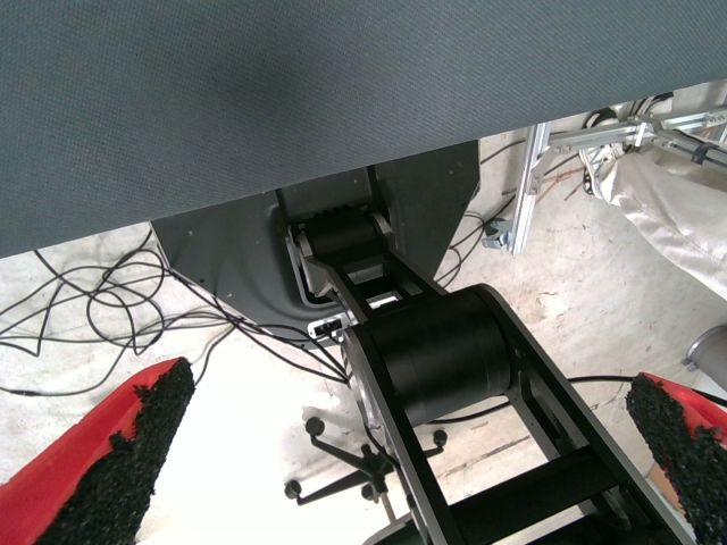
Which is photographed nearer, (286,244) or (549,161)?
(286,244)

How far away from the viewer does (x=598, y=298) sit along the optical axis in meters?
1.870

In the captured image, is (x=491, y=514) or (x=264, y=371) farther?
(x=264, y=371)

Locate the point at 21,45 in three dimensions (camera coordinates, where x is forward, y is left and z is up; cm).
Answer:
(9.7, 7.8, 5.1)

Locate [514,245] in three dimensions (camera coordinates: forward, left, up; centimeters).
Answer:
(145.2, -47.0, 10.3)

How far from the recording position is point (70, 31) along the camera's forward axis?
0.324 ft

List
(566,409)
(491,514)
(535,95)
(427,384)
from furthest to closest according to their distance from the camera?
1. (427,384)
2. (566,409)
3. (491,514)
4. (535,95)

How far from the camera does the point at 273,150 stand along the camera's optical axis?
0.130 meters

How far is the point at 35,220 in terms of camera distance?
11.9cm

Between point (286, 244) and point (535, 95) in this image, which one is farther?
point (286, 244)

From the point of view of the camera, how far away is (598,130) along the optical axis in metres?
1.354

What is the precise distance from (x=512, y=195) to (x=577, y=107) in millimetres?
1341

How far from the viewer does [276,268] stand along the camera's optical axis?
0.861m

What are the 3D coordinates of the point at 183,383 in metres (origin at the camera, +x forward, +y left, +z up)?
(0.091, 0.039, -0.022)

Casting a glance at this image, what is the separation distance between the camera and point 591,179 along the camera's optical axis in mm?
1476

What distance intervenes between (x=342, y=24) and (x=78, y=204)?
87mm

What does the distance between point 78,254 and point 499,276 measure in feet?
4.187

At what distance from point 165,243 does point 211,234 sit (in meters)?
0.080

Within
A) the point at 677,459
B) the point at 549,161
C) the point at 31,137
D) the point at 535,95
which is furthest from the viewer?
the point at 549,161

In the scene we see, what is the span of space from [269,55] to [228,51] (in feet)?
0.034

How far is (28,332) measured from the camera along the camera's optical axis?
42.83 inches

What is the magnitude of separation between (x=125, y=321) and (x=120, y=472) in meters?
1.254

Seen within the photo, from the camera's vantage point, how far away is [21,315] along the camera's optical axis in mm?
1054
